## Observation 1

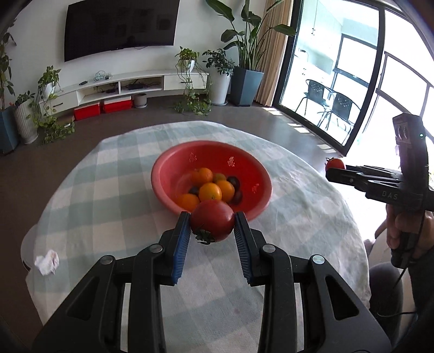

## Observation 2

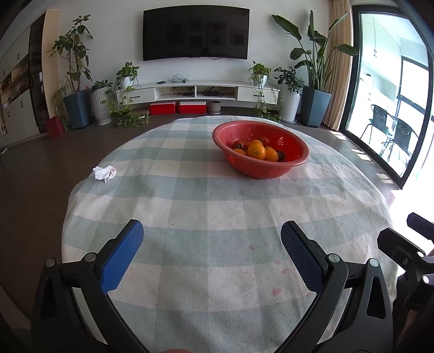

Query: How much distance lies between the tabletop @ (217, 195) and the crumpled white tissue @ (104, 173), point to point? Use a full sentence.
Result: The tabletop @ (217, 195) and the crumpled white tissue @ (104, 173) are 211 mm apart.
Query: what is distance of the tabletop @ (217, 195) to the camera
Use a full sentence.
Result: The tabletop @ (217, 195) is at a depth of 263 mm.
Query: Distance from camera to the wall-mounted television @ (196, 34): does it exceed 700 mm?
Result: Yes.
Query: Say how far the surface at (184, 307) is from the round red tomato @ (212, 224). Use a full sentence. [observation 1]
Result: The vector from the surface at (184, 307) to the round red tomato @ (212, 224) has a length of 148 mm.
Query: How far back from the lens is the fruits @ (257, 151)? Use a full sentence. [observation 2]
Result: The fruits @ (257, 151) has a depth from the camera of 293 mm.
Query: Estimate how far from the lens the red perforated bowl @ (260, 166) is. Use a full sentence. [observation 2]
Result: The distance from the camera to the red perforated bowl @ (260, 166) is 257 mm.
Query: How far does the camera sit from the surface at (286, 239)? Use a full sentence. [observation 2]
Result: The surface at (286, 239) is at a depth of 92 mm.
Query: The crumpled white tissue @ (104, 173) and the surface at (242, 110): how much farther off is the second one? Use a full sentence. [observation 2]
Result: The surface at (242, 110) is farther from the camera than the crumpled white tissue @ (104, 173) by 1887 mm.
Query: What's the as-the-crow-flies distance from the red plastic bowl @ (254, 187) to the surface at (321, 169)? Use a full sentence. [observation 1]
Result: The distance of the red plastic bowl @ (254, 187) from the surface at (321, 169) is about 1406 mm.
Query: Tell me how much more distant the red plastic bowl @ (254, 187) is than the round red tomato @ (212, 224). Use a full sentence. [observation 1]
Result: The red plastic bowl @ (254, 187) is farther from the camera than the round red tomato @ (212, 224) by 189 mm.
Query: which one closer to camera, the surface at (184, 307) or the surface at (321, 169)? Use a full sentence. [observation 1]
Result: For the surface at (184, 307) versus the surface at (321, 169), closer to the camera is the surface at (184, 307).
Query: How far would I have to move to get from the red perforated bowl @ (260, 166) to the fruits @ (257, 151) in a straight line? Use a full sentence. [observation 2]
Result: Between the red perforated bowl @ (260, 166) and the fruits @ (257, 151), the distance is 46 mm.
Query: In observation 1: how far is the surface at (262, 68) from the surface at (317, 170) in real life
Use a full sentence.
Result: A string stretched from the surface at (317, 170) to the surface at (262, 68) would measure 1774 mm.
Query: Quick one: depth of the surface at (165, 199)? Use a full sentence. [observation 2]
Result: From where the picture was taken, the surface at (165, 199) is about 251 mm away.
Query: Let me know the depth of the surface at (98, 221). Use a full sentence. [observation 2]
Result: In camera coordinates, the surface at (98, 221) has a depth of 201 mm.
